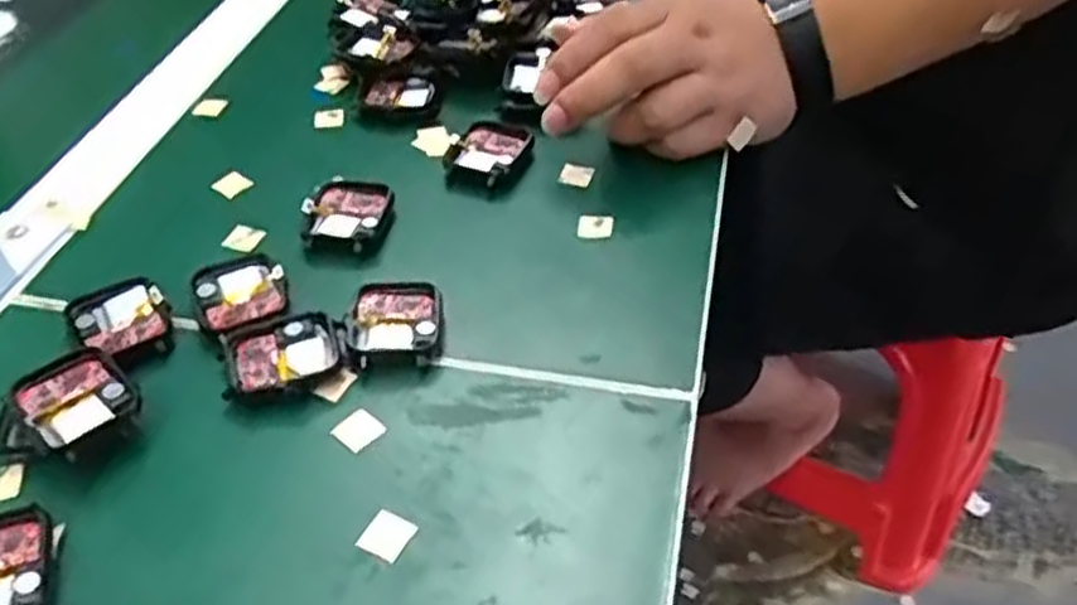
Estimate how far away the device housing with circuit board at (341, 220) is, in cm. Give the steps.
Opposite edges: (300, 211), (393, 211)
True size ≈ 4.4 cm
Apparent size = 393 - 300 = 93 px
Focal length ≈ 920 px
Distance from the camera = focal length × true size / apparent size = 920 × 4.4 / 93 = 43.5 cm
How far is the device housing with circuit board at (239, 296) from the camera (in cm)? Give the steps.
Opposite edges: (196, 309), (287, 279)
True size ≈ 4.1 cm
Apparent size = √((287 - 196)² + (309 - 279)²) = 96 px
Distance from the camera = focal length × true size / apparent size = 920 × 4.1 / 96 = 39.3 cm
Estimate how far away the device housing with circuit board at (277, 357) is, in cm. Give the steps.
Opposite edges: (225, 373), (343, 341)
True size ≈ 4.8 cm
Apparent size = √((343 - 225)² + (373 - 341)²) = 122 px
Distance from the camera = focal length × true size / apparent size = 920 × 4.8 / 122 = 36.2 cm
